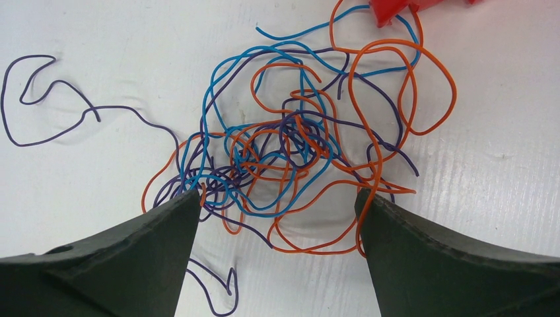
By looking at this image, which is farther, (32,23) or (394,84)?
(32,23)

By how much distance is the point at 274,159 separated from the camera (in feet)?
0.65

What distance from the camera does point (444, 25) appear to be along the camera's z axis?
0.17 m

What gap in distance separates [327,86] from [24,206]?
307 millimetres

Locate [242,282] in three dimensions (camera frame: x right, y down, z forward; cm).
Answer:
(-2.5, 9.1, 20.8)

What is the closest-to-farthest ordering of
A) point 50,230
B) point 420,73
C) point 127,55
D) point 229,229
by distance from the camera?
1. point 420,73
2. point 229,229
3. point 127,55
4. point 50,230

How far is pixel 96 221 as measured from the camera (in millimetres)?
248

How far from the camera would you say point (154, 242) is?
9.6cm

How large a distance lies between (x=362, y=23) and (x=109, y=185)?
234 millimetres

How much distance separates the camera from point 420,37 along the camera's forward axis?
170 mm

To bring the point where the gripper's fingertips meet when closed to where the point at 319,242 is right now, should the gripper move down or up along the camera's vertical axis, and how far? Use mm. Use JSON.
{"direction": "down", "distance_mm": 39}

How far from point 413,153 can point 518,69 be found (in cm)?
7.1

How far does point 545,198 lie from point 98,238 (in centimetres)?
21.2

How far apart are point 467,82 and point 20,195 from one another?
0.39 meters

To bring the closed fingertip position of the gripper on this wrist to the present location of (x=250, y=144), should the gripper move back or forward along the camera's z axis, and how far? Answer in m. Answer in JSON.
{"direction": "forward", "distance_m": 0.052}

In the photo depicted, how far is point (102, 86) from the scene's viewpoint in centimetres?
24.4

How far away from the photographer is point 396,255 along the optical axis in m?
0.10

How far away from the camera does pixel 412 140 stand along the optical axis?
0.17 metres

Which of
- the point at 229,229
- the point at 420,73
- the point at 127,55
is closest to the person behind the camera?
the point at 420,73

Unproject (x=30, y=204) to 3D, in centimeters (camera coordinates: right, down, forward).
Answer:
(-23.7, 4.5, 27.2)

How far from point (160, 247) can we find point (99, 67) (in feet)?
0.70

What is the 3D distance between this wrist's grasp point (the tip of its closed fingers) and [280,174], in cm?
4.9

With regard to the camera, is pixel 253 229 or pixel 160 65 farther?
pixel 160 65

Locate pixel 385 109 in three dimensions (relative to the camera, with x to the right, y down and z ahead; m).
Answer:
(0.068, -0.031, 0.177)

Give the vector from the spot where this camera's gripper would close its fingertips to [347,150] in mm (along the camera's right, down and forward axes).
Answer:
(47, -23, 35)

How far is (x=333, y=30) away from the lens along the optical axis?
0.610ft
